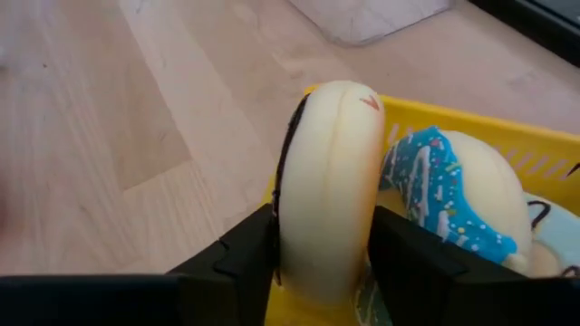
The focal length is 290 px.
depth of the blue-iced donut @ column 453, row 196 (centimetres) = 8.4
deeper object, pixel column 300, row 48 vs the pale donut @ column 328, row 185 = pixel column 300, row 48
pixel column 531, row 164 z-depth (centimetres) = 13.9
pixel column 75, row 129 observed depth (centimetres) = 21.0
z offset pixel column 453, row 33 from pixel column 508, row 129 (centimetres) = 12.8
